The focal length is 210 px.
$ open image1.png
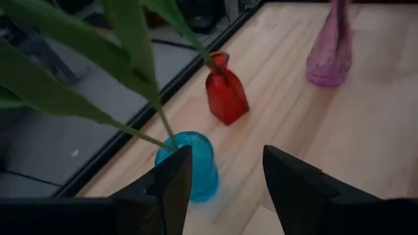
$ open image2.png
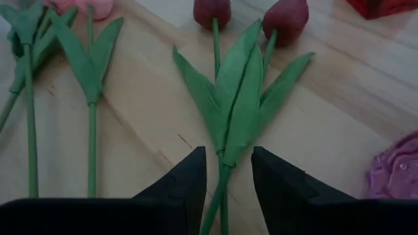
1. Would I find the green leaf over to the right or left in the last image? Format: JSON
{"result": "right"}
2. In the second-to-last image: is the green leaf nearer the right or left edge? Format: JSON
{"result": "left"}
